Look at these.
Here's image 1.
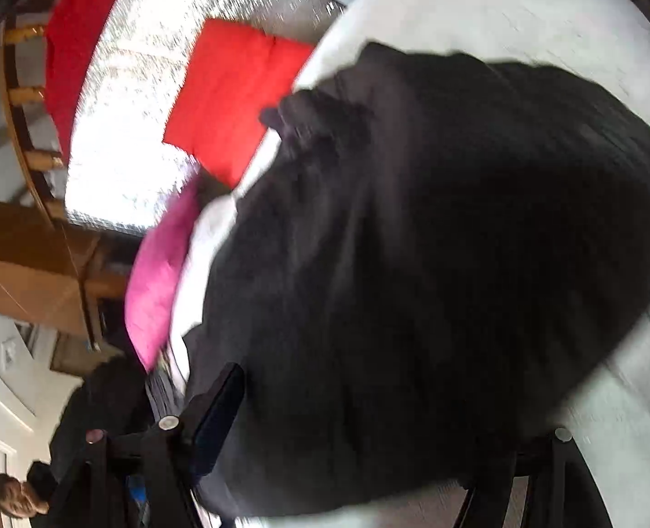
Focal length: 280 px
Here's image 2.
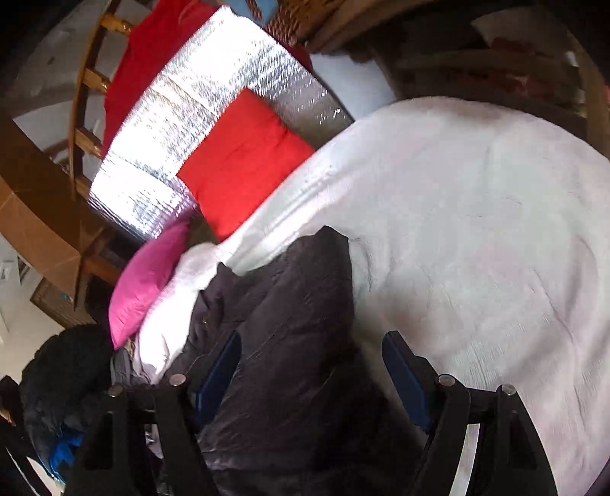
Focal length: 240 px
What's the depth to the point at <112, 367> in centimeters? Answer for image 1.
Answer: 63.5 cm
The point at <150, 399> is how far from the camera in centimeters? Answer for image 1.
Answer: 61.2 cm
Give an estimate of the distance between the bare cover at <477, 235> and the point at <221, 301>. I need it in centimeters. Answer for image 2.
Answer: 36.7 cm
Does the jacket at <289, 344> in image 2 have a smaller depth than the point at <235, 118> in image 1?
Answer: Yes
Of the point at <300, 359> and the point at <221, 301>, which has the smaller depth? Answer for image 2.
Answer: The point at <300, 359>
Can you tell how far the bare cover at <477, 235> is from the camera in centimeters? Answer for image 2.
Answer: 15.5 cm
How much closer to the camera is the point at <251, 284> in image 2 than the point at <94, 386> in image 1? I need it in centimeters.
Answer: 25.7 cm
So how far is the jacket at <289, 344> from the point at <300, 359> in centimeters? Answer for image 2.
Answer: 1.9 cm
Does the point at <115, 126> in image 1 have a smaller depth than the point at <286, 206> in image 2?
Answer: No
